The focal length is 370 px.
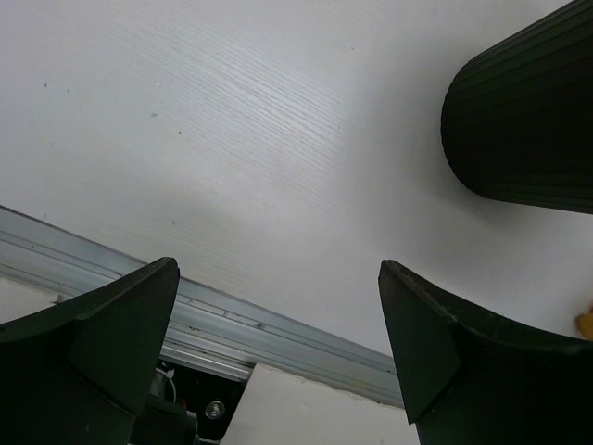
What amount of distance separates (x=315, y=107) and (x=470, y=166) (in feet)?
0.606

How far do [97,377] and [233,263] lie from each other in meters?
0.288

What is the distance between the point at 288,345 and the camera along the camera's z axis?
1.336ft

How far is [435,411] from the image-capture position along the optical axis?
3.62 inches

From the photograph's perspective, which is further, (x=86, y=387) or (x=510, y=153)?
(x=510, y=153)

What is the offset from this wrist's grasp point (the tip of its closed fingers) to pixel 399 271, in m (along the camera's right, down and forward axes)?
(0.044, -0.001, -0.023)

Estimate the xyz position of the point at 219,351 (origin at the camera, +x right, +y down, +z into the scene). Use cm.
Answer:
(-7.6, 13.5, 39.0)

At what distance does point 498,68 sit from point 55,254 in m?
0.455

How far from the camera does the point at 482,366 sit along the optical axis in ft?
0.230

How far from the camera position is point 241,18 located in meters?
0.353

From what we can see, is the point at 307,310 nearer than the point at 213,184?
No

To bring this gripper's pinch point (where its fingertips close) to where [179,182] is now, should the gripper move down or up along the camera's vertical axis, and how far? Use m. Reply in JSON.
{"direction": "up", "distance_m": 0.060}

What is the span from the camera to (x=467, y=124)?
384 mm

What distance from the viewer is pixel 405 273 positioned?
124 mm

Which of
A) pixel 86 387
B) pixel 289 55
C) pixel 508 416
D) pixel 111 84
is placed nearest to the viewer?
pixel 508 416

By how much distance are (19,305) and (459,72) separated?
0.515 meters

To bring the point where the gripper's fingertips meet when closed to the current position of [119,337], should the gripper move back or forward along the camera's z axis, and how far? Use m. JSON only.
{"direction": "back", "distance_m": 0.049}

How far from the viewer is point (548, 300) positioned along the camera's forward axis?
0.493 m

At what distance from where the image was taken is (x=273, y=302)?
0.393 meters

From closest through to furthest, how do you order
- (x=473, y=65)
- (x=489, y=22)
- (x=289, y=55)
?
(x=289, y=55)
(x=473, y=65)
(x=489, y=22)

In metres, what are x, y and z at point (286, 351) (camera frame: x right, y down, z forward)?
(-0.003, 0.141, 0.408)

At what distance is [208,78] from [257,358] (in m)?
0.297

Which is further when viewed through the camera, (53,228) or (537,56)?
(53,228)

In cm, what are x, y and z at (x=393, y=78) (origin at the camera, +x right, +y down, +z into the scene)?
(11.5, -16.3, 40.0)

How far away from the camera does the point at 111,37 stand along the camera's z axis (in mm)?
327

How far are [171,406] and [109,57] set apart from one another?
12.01 inches

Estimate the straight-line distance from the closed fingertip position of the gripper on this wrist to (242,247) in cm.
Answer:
23.3
